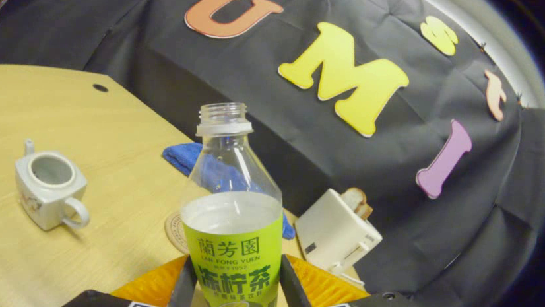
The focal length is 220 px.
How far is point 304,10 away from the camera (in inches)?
24.14

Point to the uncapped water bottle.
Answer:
(233, 232)

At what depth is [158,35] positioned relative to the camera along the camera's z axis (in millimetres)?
614

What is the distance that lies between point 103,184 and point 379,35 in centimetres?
92.3

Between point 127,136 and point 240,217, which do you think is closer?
point 240,217

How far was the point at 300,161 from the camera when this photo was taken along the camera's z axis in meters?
0.611

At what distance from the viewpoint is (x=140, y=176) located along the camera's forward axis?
1.003 ft

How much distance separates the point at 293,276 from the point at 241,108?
4.48 inches

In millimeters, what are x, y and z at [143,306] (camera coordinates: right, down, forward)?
(-51, 74, 54)

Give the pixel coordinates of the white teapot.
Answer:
(48, 185)

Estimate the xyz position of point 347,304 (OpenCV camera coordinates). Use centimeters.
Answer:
(3.6, 7.1, 6.5)

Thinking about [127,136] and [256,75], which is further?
[256,75]

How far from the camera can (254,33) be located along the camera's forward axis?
0.619 meters

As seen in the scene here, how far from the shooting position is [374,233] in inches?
14.98

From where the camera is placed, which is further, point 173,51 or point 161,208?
point 173,51

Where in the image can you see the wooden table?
(15,119)

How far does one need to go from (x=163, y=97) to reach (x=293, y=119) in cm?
43.6

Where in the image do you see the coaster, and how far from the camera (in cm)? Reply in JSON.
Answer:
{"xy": [173, 232], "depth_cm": 23.3}

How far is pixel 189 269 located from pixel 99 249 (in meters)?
0.122

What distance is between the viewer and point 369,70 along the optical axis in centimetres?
59.2

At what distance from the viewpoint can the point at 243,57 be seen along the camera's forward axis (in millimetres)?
616
